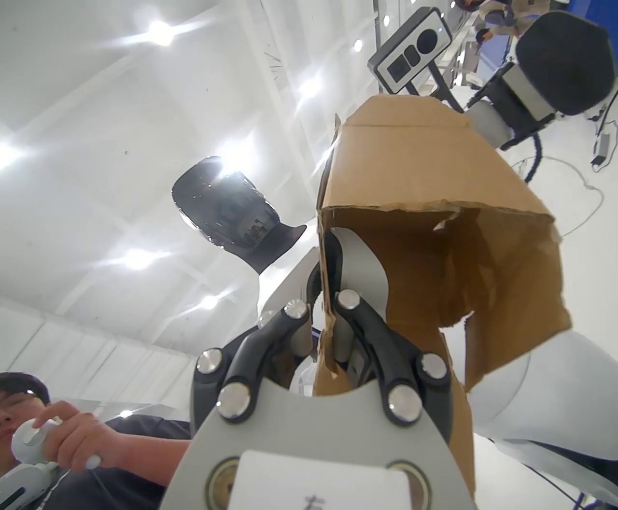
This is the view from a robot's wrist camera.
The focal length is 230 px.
Input: Give the depth of the spot at <534, 353> relative to the camera. Measure in m.
Output: 0.325
Input: Which one is closer to the lens, the spot at <514, 324> or the spot at <149, 129>, in this image?
Output: spot at <514, 324>
Input: Work out how far the spot at <207, 401> is from the camera's viewpoint. Measure in m.
Output: 0.061
Input: Give me the depth of the spot at <526, 264>. Measure in m.
Output: 0.100
Input: What is the distance between the camera and the spot at <281, 265> in m?
Output: 0.435
Input: Please give distance of the spot at <281, 265> from the spot at <353, 136>. Measure in m.
Output: 0.339
Input: From the spot at <514, 324>, how far is the spot at <149, 129> in m?
Output: 3.768
